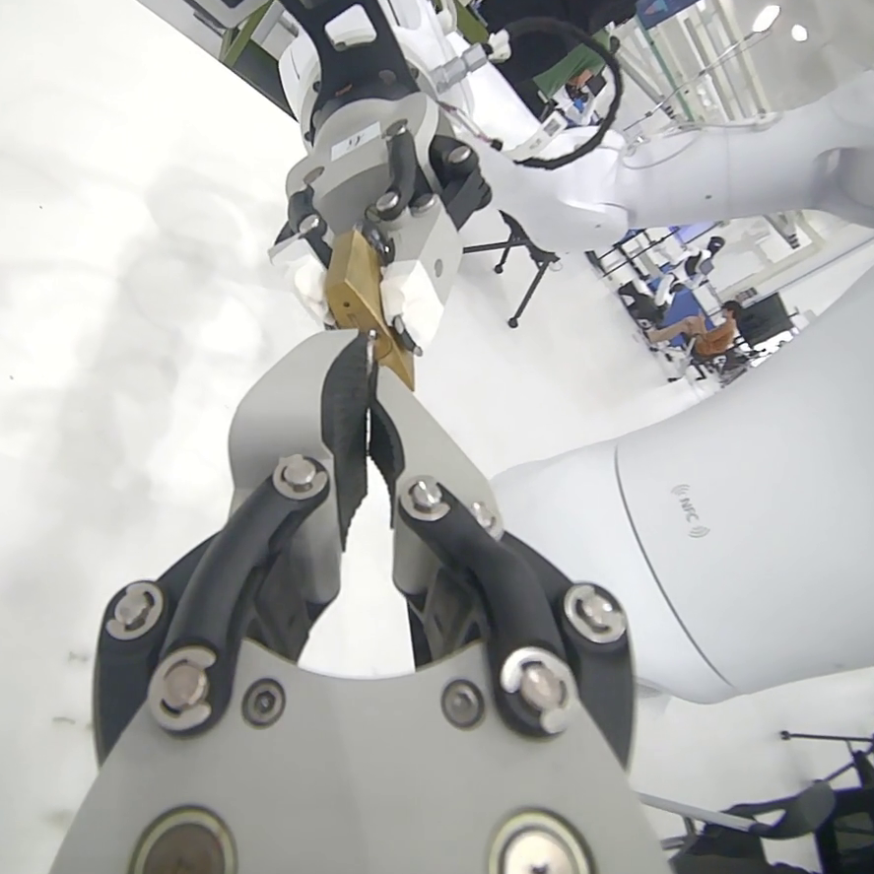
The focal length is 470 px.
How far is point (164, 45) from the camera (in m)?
0.469
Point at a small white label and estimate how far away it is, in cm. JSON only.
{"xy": [368, 134], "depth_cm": 19.1}
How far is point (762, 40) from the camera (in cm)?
437.0
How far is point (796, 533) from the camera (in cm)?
28.2
